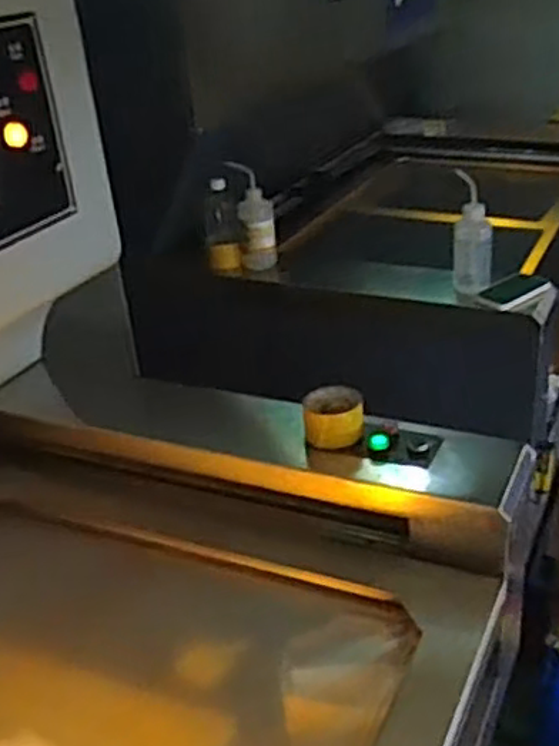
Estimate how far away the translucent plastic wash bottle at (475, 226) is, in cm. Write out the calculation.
Opposite edges: (470, 174), (470, 298)
Real span: about 23.4 cm
Span in pixels = 298 - 174 = 124 px
Focal length: about 840 px
Depth = focal length * real span / span in pixels = 840 * 23.4 / 124 = 158.5 cm
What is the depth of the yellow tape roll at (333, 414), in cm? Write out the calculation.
Opposite edges: (333, 385), (333, 451)
Real span: about 9.6 cm
Span in pixels = 451 - 385 = 66 px
Depth = focal length * real span / span in pixels = 840 * 9.6 / 66 = 122.2 cm
